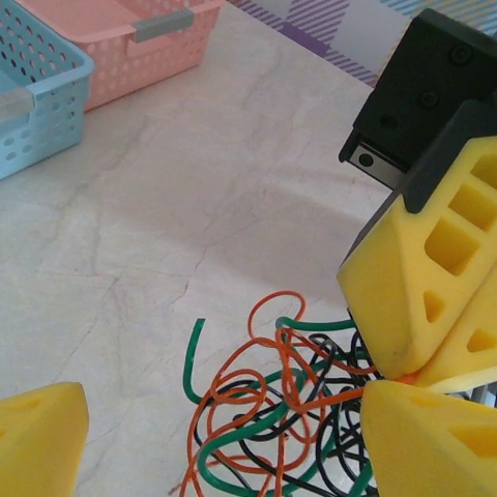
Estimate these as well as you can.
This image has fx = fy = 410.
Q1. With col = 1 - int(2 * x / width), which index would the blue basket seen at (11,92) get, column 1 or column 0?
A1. column 1

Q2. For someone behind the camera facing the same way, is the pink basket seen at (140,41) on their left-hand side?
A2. yes

